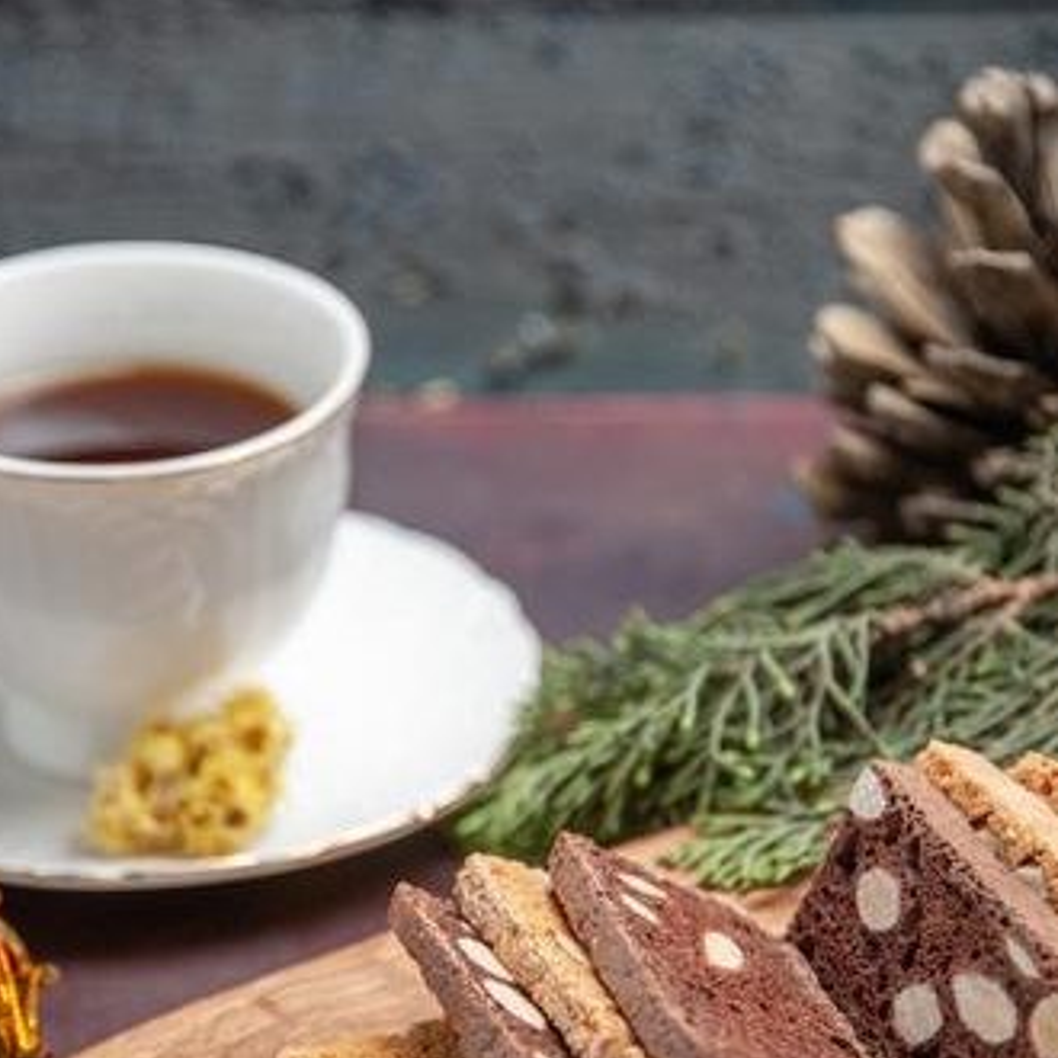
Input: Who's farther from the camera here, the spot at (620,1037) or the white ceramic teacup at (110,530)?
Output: The white ceramic teacup at (110,530)
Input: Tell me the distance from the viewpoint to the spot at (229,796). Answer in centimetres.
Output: Approximately 81.7 centimeters
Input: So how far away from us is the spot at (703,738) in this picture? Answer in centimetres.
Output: Approximately 81.5 centimeters
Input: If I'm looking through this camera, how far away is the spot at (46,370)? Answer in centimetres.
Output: Approximately 87.9 centimeters
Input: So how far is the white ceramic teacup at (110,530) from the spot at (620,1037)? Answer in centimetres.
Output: Approximately 16.3 centimeters
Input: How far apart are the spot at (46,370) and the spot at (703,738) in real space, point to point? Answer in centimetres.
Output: Approximately 14.5 centimeters
